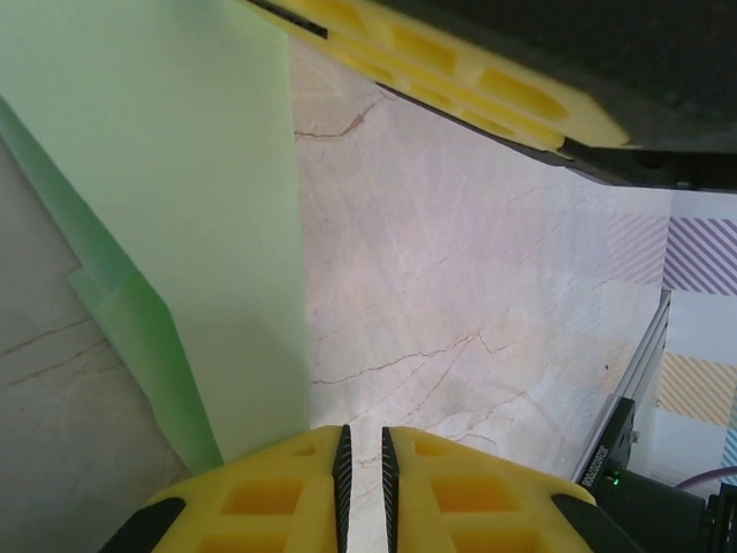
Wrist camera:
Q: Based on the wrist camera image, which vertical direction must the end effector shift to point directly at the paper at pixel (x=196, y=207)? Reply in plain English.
Up, toward the paper at pixel (x=196, y=207).

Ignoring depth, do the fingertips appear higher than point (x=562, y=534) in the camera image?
Yes.

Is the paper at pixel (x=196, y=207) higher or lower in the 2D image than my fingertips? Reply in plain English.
In the 2D image, the paper at pixel (x=196, y=207) appears higher than the fingertips.

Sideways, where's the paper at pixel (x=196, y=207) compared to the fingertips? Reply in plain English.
Roughly 27 mm to the left.

